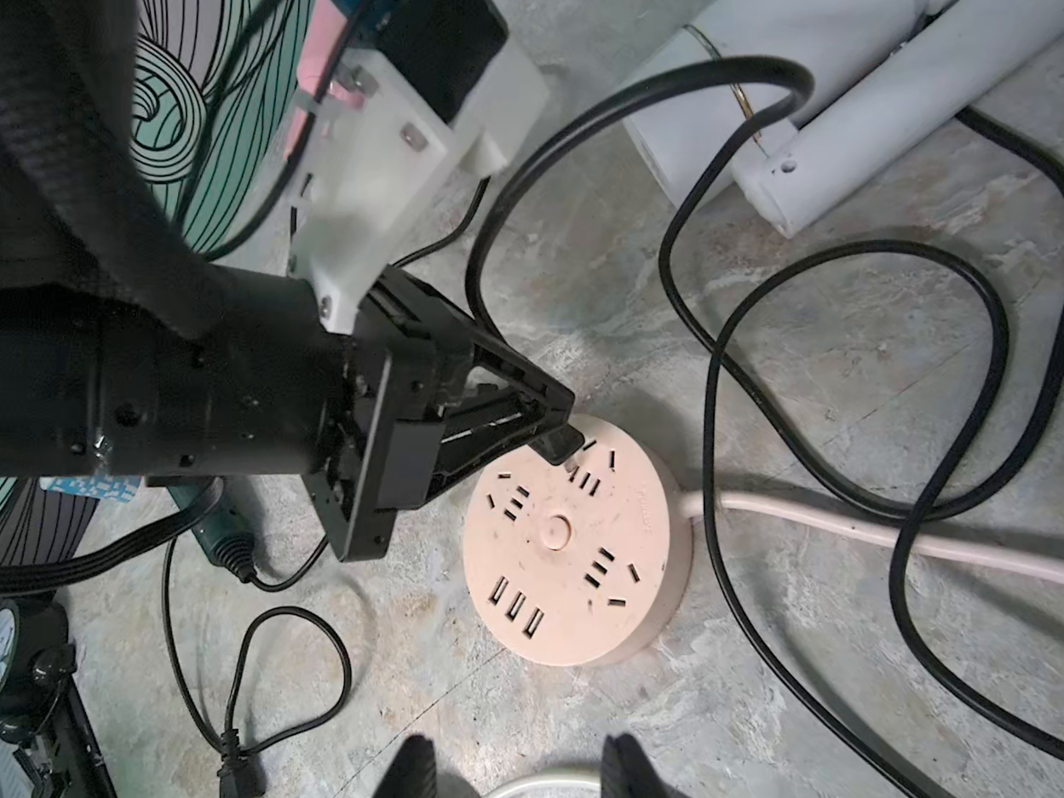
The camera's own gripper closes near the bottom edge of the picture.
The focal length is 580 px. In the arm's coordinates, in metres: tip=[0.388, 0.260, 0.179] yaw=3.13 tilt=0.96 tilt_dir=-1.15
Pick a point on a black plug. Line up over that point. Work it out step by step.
Black plug: pixel (560, 447)
Going straight down, the gripper lands at: (729, 721)
Gap right in the image ≈ -0.050 m
Gap up in the image ≈ 0.105 m
Image right, in the arm's axes = (cos(yaw), sin(yaw)) = (cos(3.13), sin(3.13)) = (-1.000, 0.012)
Image up, in the arm's axes = (-sin(yaw), cos(yaw)) = (-0.012, -1.000)
Move = gap right · image right + gap up · image up = -0.050 · (-1.000, 0.012) + 0.105 · (-0.012, -1.000) = (0.049, -0.106) m
New position = tip + move = (0.388, 0.260) + (0.049, -0.106) = (0.437, 0.154) m
Length of the move = √(0.049² + (-0.106)²) = 0.117 m
Lined up before the move (within 0.02 m)? 0.117 ≥ 0.02, so no
